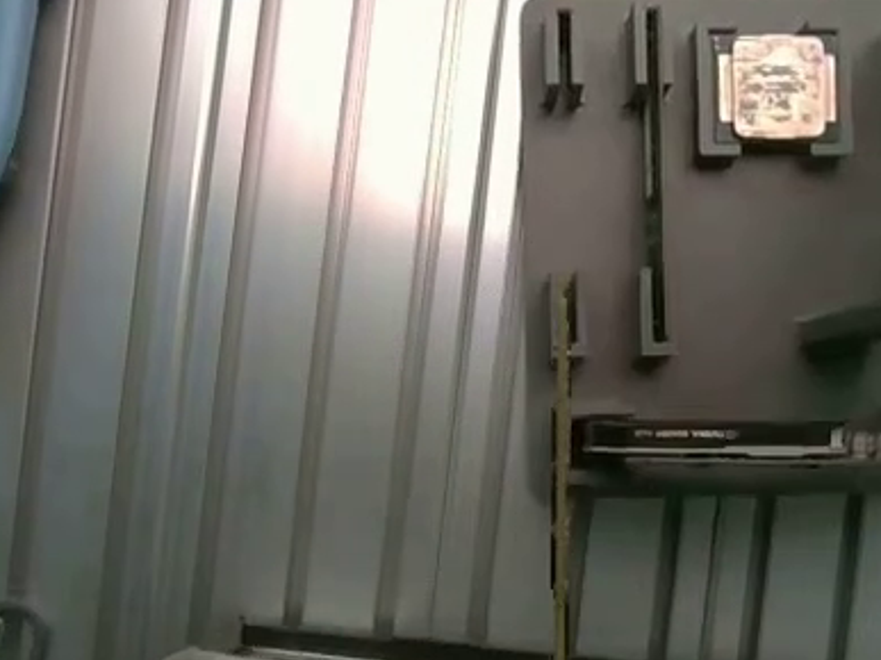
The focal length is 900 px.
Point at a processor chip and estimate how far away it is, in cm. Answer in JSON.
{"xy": [781, 76], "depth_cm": 36.9}
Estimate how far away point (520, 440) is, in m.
0.386
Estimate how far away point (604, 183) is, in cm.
37.8
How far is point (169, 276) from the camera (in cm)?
38.0
